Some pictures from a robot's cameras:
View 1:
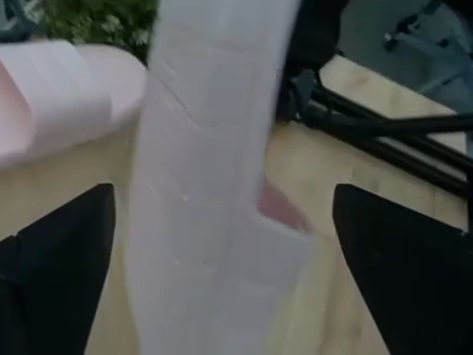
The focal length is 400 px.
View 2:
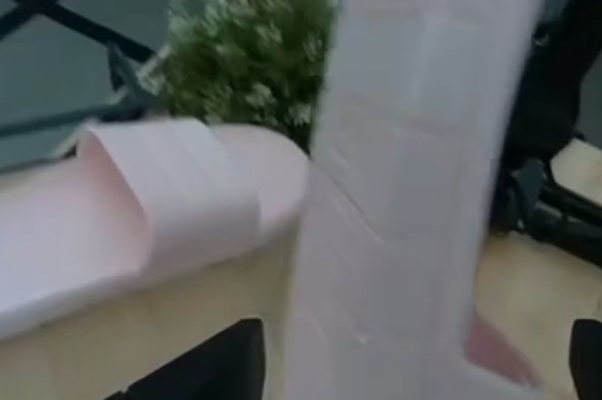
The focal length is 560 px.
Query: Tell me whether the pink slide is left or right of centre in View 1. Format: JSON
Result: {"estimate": "left"}
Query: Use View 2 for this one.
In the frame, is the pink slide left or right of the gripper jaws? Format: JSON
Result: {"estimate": "left"}
